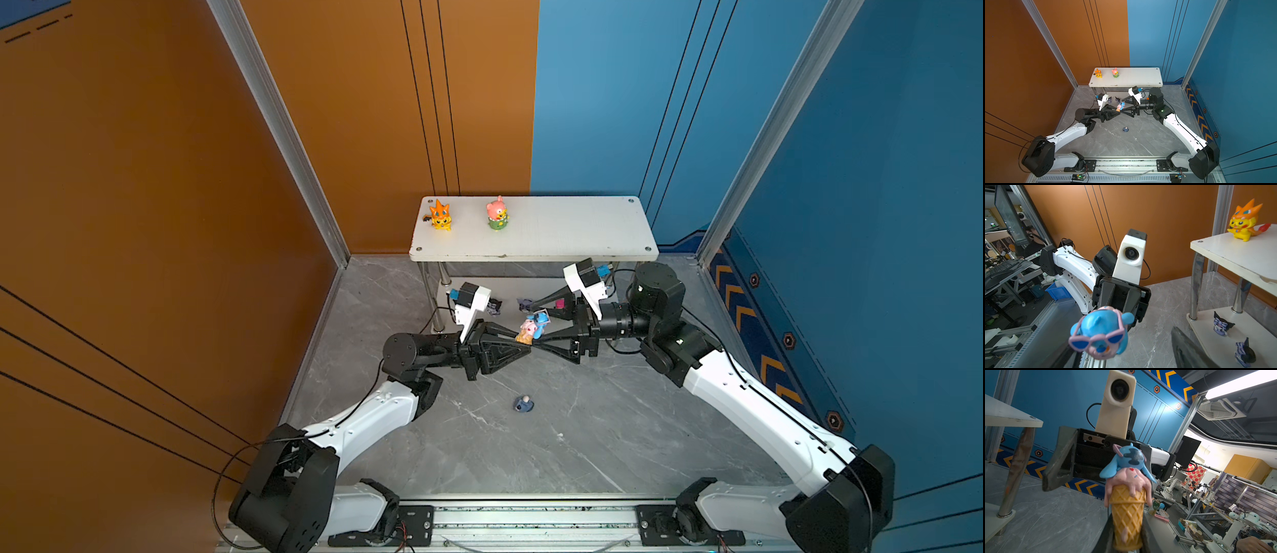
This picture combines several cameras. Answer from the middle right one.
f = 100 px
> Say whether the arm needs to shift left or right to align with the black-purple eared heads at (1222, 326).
Easy: right.
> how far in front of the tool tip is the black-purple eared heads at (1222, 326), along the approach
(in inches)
That'd be 5.7 in.
